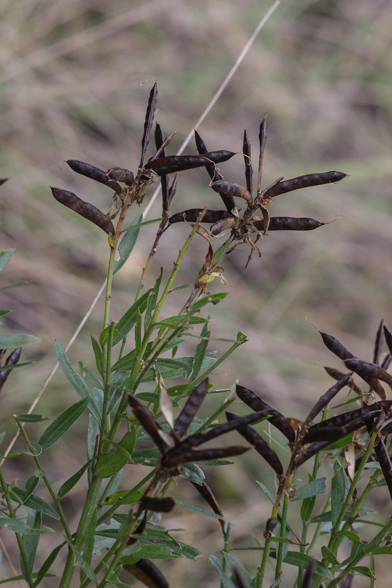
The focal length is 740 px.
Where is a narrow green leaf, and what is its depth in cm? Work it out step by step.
Pixel: (127, 243)
Opposite edges: (114, 274), (140, 213)
Span in pixels = sqrt((140 - 114)^2 + (274 - 213)^2) = 66 px
Physical span: about 1.9 cm
Depth = focal length * physical span / span in pixels = 740 * 1.9 / 66 = 21.3 cm
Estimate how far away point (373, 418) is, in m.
0.175
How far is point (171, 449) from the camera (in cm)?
15.6
